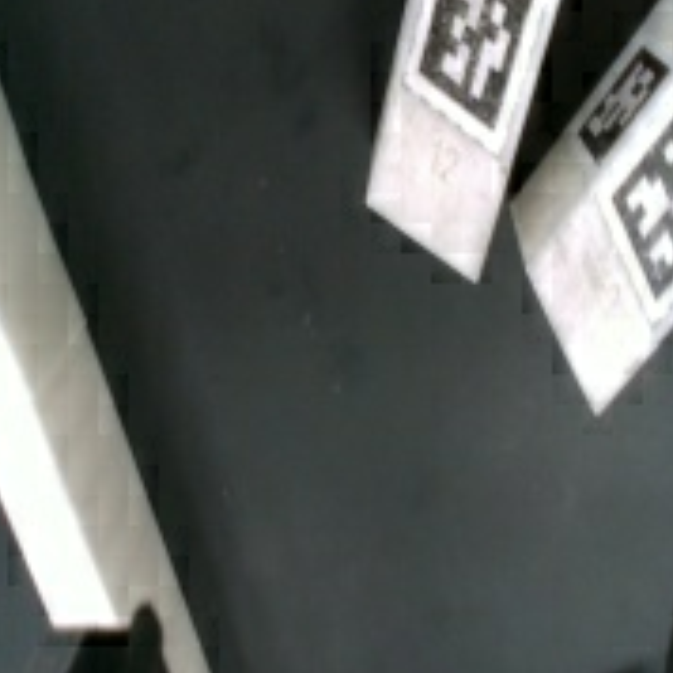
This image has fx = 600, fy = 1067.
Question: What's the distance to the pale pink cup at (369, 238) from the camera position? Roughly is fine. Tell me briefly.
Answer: I don't see a pale pink cup.

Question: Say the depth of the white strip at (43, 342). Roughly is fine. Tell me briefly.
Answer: About 176 millimeters.

